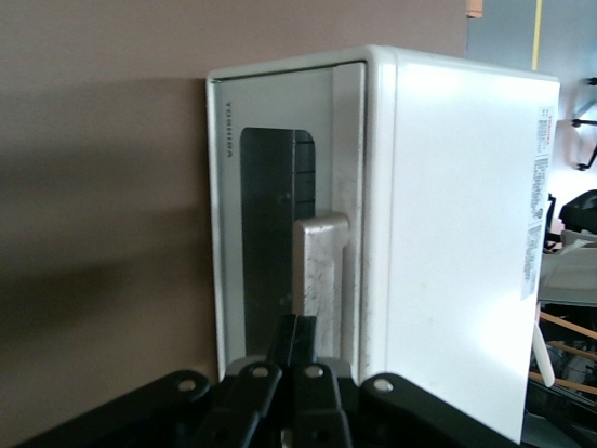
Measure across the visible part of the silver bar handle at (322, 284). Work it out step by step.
Actual size ~ 2.5 cm
Endpoints: (293, 284), (341, 285)
Size in the image = sqrt((341 - 293)**2 + (285 - 284)**2) = 48 px
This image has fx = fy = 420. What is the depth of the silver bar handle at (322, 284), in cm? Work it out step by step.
Depth = focal length * actual size / size in the image = 420 * 2.5 / 48 = 21.9 cm
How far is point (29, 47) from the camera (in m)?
0.27
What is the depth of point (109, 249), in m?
0.32
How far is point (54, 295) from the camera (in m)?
0.29
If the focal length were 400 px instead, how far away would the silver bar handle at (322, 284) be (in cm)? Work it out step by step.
Depth = focal length * actual size / size in the image = 400 * 2.5 / 48 = 20.8 cm
